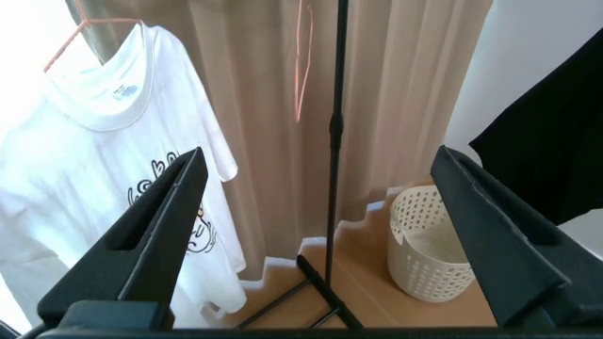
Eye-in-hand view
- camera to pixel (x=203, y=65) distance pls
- 27.2 inches
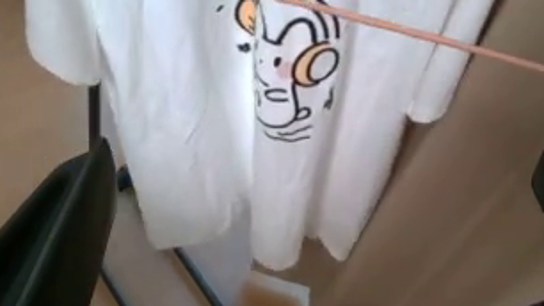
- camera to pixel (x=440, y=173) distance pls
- 28.7 inches
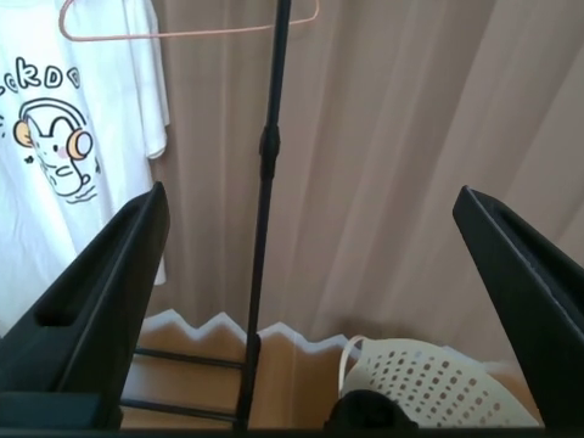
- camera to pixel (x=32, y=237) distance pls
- 29.8 inches
